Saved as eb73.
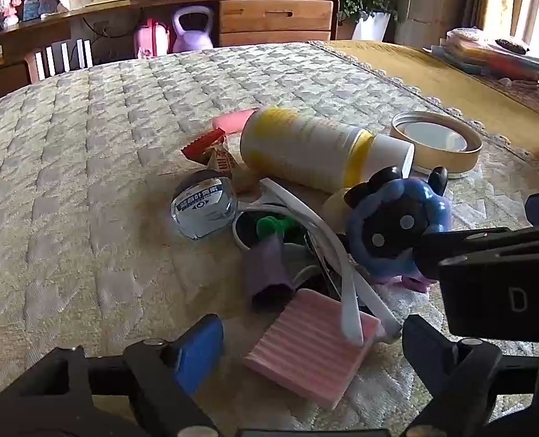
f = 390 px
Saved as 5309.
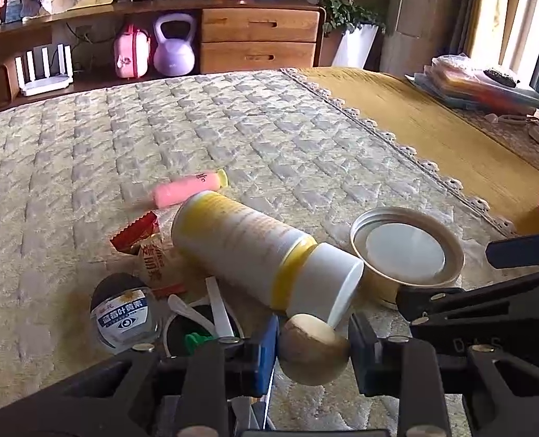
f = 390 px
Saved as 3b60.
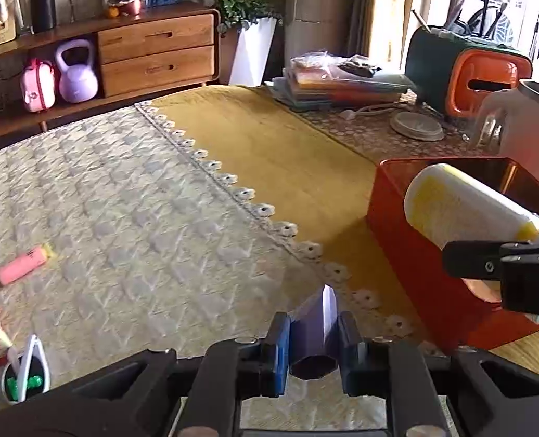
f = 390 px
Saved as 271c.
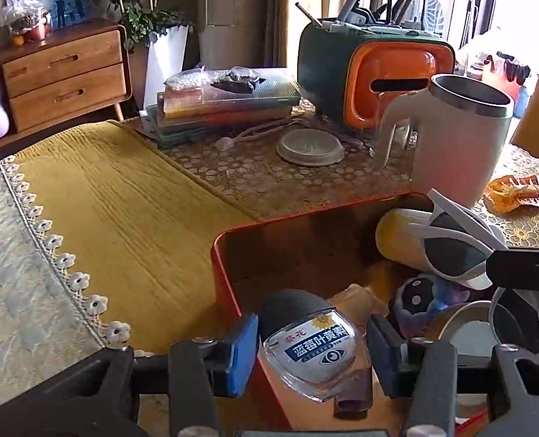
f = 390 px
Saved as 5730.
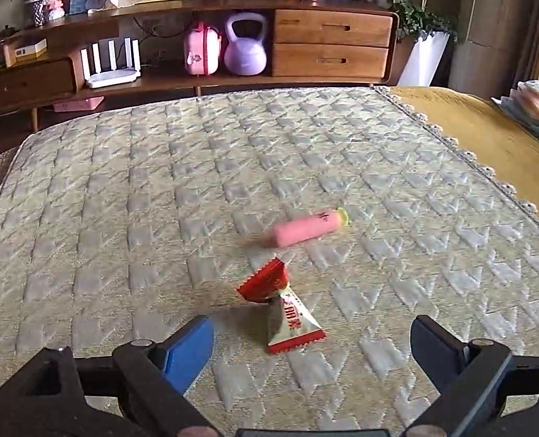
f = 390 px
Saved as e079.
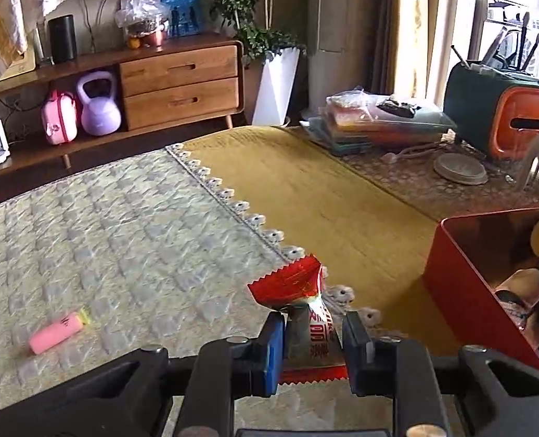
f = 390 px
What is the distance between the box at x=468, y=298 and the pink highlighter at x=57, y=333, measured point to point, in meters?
0.338
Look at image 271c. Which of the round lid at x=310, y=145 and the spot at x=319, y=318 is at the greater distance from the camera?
round lid at x=310, y=145
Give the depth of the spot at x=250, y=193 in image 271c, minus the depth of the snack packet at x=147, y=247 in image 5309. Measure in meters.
0.191
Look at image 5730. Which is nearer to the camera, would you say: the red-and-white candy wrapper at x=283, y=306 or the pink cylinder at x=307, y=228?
red-and-white candy wrapper
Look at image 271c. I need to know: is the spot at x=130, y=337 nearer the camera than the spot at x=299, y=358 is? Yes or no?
no
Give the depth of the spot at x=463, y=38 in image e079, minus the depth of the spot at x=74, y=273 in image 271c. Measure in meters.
1.253
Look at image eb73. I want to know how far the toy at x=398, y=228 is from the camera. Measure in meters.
0.159
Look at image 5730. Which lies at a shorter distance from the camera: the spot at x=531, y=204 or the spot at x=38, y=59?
spot at x=531, y=204
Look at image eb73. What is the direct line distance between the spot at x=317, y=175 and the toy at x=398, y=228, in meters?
0.083
